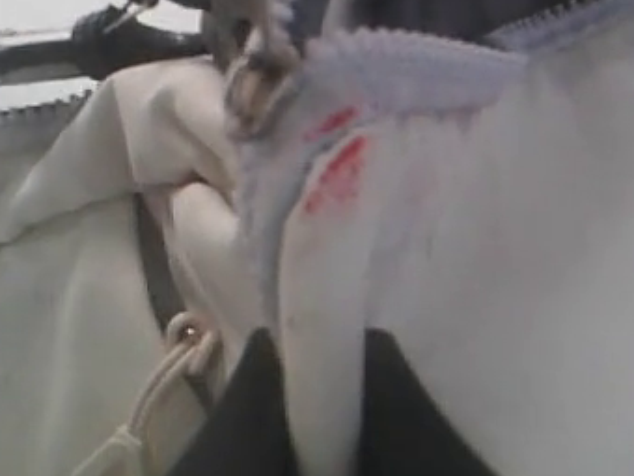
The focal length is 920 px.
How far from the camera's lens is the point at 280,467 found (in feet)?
0.284

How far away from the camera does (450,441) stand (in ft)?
0.294

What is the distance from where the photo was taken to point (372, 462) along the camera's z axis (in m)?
0.087

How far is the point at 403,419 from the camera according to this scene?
9.4 cm

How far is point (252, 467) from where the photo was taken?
8.6 centimetres

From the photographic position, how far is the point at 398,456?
3.43 inches
